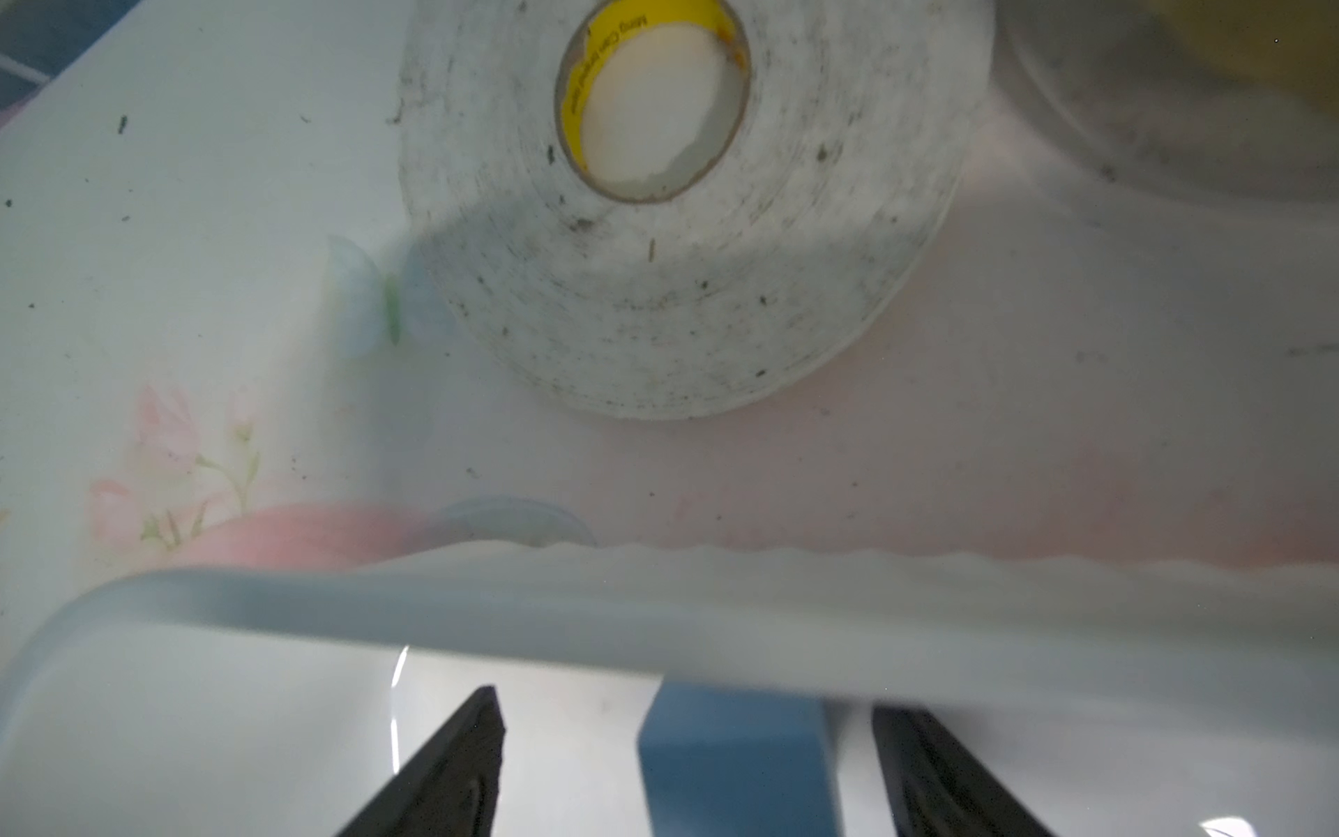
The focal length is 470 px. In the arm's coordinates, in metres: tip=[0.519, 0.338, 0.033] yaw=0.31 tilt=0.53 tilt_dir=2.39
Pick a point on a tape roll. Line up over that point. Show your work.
Tape roll: at (674, 204)
Where the gripper would land: (679, 703)
Offset right in the image ≈ -0.002 m
Offset up in the image ≈ 0.095 m
Image right, in the arm's axes = (cos(yaw), sin(yaw)) = (cos(0.31), sin(0.31)) = (0.952, 0.305)
Image up, in the arm's axes = (-sin(yaw), cos(yaw)) = (-0.305, 0.952)
Move = offset right · image right + offset up · image up = -0.002 · (0.952, 0.305) + 0.095 · (-0.305, 0.952) = (-0.031, 0.090) m
Goal = tip + move = (0.519, 0.338) + (-0.031, 0.090) = (0.488, 0.428) m
Distance to move = √((-0.031)² + 0.090²) = 0.095 m
Lined up already (within 0.02 m)? 0.095 ≥ 0.02, so no
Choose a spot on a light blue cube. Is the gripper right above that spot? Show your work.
Light blue cube: at (736, 760)
Where the gripper would land: (679, 703)
Offset right in the image ≈ 0.015 m
Offset up in the image ≈ 0.004 m
Image right, in the arm's axes = (cos(yaw), sin(yaw)) = (cos(0.31), sin(0.31)) = (0.952, 0.305)
Image up, in the arm's axes = (-sin(yaw), cos(yaw)) = (-0.305, 0.952)
Move = offset right · image right + offset up · image up = 0.015 · (0.952, 0.305) + 0.004 · (-0.305, 0.952) = (0.013, 0.008) m
Goal = tip + move = (0.519, 0.338) + (0.013, 0.008) = (0.532, 0.346) m
Distance to move = √(0.013² + 0.008²) = 0.015 m
Lined up (within 0.02 m)? 0.015 < 0.02, so yes
